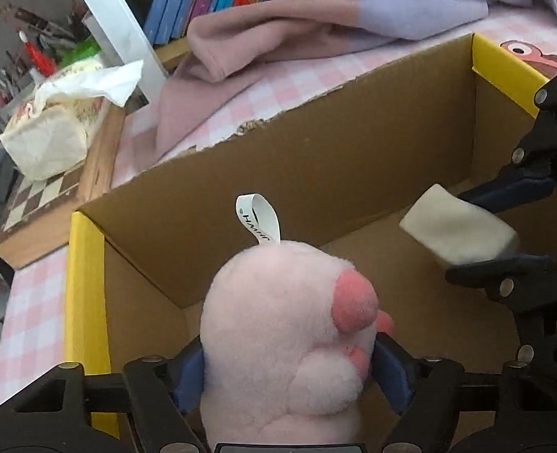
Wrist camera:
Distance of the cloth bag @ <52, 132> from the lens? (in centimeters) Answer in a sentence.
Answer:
The cloth bag @ <52, 132> has a depth from the camera of 31.8 cm.
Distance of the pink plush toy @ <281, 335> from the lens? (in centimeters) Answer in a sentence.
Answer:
The pink plush toy @ <281, 335> has a depth from the camera of 11.2 cm.
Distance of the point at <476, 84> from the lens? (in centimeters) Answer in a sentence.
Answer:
The point at <476, 84> has a depth from the camera of 18.0 cm.
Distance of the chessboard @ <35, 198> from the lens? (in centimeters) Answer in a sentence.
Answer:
The chessboard @ <35, 198> has a depth from the camera of 35.5 cm.
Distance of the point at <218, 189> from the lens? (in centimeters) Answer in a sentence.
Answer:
The point at <218, 189> has a depth from the camera of 19.4 cm.
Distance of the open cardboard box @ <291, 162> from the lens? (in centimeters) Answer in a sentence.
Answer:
The open cardboard box @ <291, 162> has a depth from the camera of 19.4 cm.
